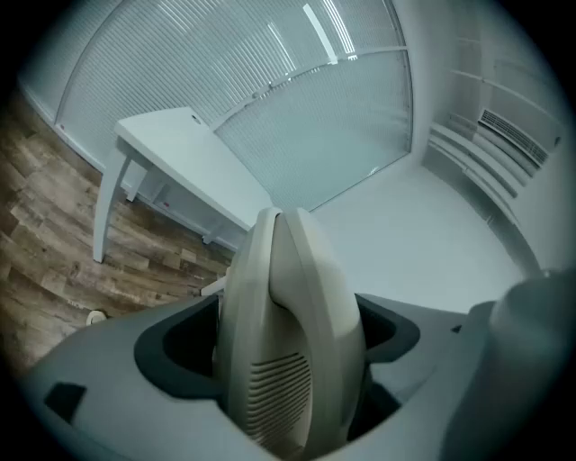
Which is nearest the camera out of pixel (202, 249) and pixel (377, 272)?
Pixel (377, 272).
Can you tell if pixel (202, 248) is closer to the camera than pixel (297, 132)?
No.
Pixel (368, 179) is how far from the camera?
About 1269 millimetres.
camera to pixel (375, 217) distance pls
About 1117 millimetres.
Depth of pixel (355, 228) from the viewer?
About 1166 millimetres.
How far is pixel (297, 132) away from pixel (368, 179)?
About 914 millimetres.
